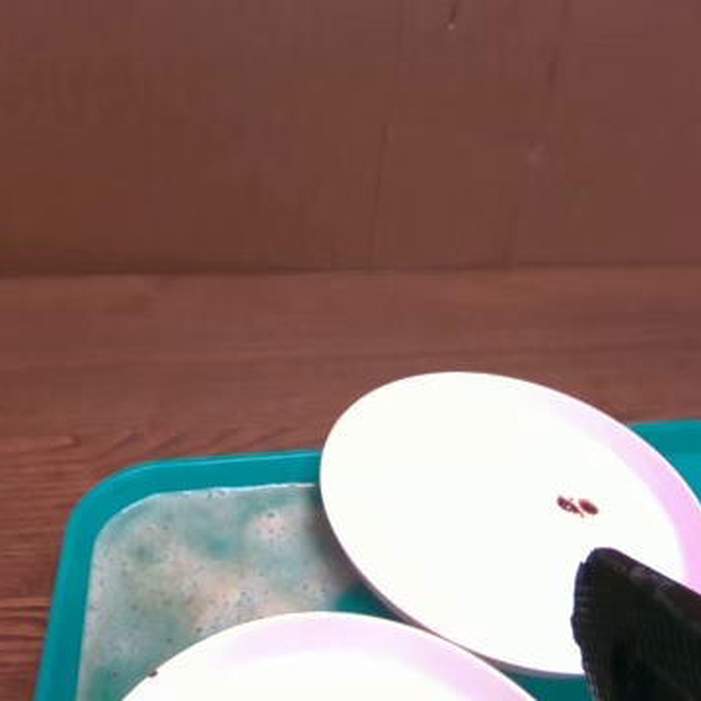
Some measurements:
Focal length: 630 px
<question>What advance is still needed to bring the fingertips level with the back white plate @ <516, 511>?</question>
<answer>7.7 in</answer>
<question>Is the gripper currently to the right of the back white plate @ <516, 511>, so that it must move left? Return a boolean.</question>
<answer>false</answer>
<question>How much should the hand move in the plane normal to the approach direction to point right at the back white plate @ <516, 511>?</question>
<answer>5.1 in right, then 6.0 in down</answer>
